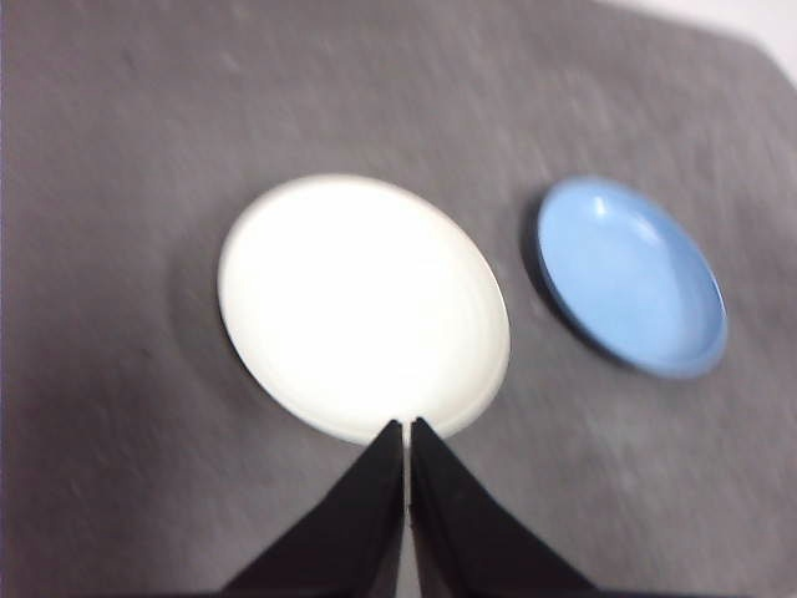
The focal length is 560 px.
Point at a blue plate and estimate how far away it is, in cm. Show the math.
Location: (631, 275)
Edge pixels: (539, 206), (722, 353)
Span in pixels = sqrt((722 - 539)**2 + (353 - 206)**2) = 235 px
Physical span ~ 20.6 cm
Depth = focal length * physical span / span in pixels = 560 * 20.6 / 235 = 49.1 cm
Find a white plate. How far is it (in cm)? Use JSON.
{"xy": [363, 305], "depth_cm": 40.0}
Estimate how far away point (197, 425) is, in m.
0.32
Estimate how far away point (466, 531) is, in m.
0.08
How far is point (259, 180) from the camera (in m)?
0.42
